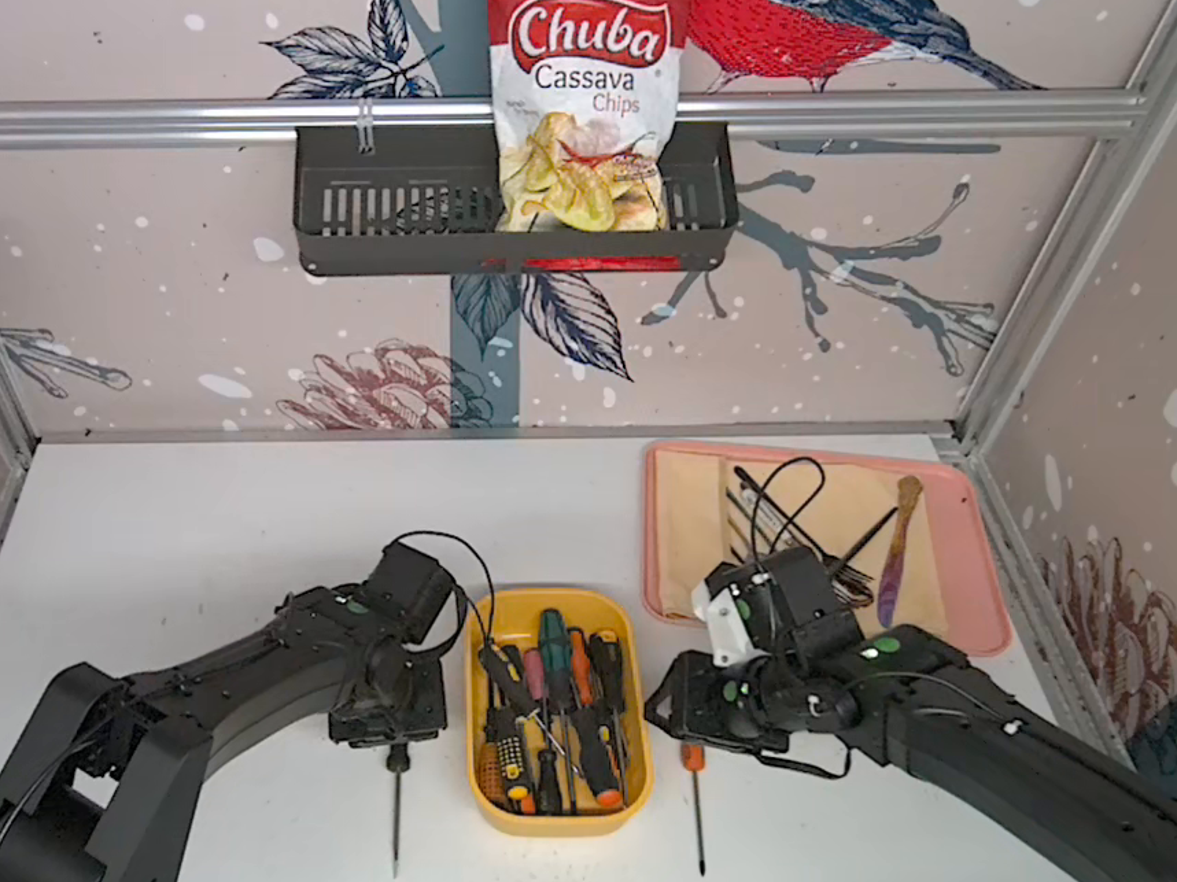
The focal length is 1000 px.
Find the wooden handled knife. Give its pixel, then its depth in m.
(911, 486), 1.164 m
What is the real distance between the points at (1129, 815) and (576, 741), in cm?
50.4
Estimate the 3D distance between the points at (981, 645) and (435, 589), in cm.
60.9
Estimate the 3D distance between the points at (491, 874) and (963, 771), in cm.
44.8
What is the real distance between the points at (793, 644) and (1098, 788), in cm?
20.0
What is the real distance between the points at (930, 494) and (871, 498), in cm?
6.9
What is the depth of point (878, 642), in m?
0.634
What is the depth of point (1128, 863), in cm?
46.9
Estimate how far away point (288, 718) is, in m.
0.622
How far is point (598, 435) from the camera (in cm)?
126.4
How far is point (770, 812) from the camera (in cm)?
90.9
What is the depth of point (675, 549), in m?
1.110
